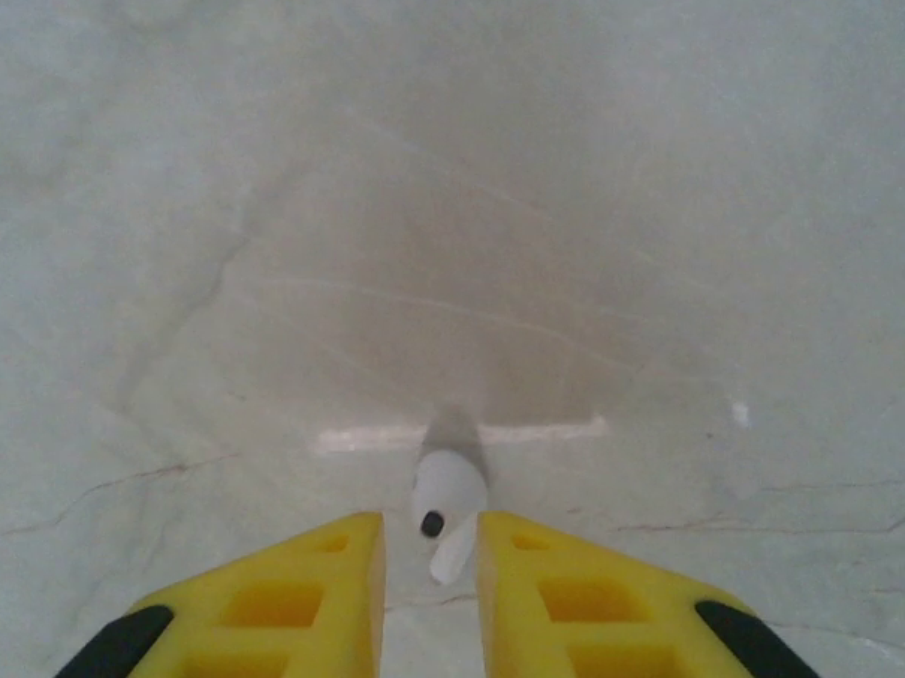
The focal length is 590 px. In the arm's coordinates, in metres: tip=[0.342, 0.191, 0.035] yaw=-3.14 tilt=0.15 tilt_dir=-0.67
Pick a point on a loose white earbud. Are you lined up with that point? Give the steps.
Loose white earbud: pixel (449, 506)
Going straight down, the gripper lands at: (438, 479)
Offset right in the image ≈ 0.003 m
Offset up in the image ≈ -0.005 m
Image right, in the arm's axes = (cos(yaw), sin(yaw)) = (cos(-3.14), sin(-3.14)) = (-1.000, -0.002)
Image up, in the arm's axes = (-sin(yaw), cos(yaw)) = (0.002, -1.000)
Move = offset right × image right + offset up × image up = 0.003 × (-1.000, -0.002) + (-0.005) × (0.002, -1.000) = (-0.003, 0.005) m
Target = tip + move = (0.342, 0.191) + (-0.003, 0.005) = (0.339, 0.196) m
Length of the move = √((-0.003)² + 0.005²) = 0.006 m
Lined up (within 0.02 m)? 0.006 < 0.02, so yes
